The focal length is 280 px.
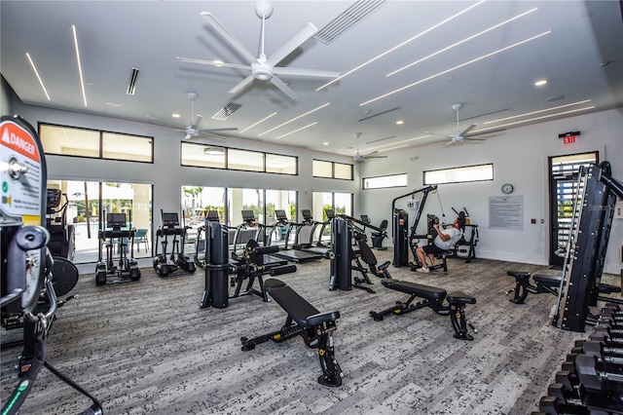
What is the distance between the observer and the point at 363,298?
4629 millimetres

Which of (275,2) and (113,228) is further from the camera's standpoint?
(113,228)

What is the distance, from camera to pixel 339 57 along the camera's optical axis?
13.6 ft

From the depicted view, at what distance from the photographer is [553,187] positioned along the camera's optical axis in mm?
7109

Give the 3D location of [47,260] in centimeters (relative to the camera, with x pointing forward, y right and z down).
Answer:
(141, -132, 26)

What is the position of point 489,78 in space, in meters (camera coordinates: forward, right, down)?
(4.80, 3.00, -2.18)

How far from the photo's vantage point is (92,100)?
576 cm

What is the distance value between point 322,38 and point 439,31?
1460mm

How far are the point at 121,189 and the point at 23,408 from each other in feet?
19.6

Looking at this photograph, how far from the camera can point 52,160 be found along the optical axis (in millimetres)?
6227

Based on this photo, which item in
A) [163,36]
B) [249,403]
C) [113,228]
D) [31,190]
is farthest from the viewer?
[113,228]

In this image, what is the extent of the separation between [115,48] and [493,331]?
606 centimetres

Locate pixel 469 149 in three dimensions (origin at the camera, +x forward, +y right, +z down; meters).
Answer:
(8.61, 4.80, -1.76)

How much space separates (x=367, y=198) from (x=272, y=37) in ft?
28.8

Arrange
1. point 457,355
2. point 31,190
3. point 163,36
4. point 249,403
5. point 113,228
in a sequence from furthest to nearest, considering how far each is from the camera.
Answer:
point 113,228, point 163,36, point 457,355, point 249,403, point 31,190

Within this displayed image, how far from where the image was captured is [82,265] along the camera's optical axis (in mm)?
6480

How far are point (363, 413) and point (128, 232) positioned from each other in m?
6.09

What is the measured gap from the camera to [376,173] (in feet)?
37.4

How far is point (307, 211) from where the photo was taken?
30.5 ft

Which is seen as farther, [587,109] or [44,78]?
[587,109]

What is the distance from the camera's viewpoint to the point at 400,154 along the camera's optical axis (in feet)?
34.5

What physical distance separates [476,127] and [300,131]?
15.6ft

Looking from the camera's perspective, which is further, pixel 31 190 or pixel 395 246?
pixel 395 246
